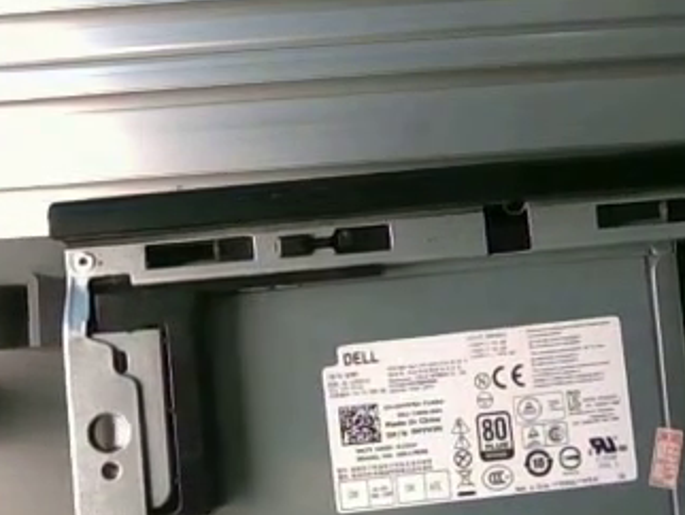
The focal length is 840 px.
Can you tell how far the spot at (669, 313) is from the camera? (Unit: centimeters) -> 21.0 cm.
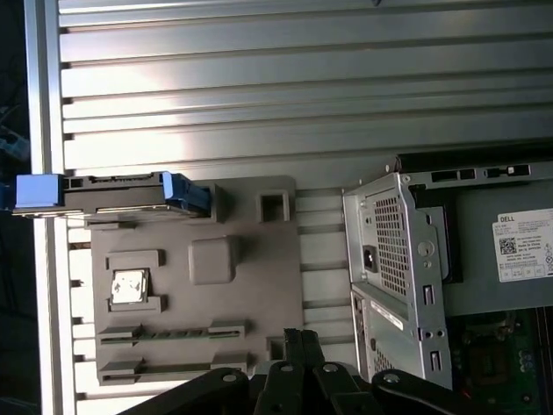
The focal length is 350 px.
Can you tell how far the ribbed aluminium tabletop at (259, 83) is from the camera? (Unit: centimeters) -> 38.0 cm.
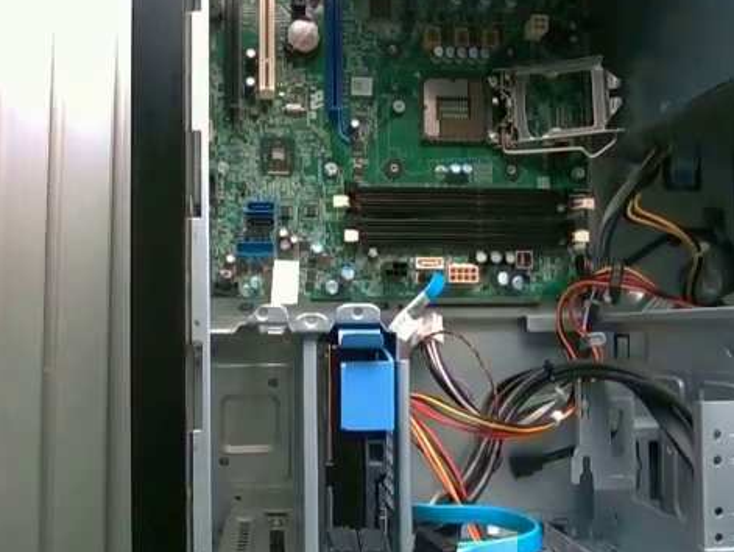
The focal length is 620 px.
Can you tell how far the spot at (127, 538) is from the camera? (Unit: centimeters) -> 36.0 cm.
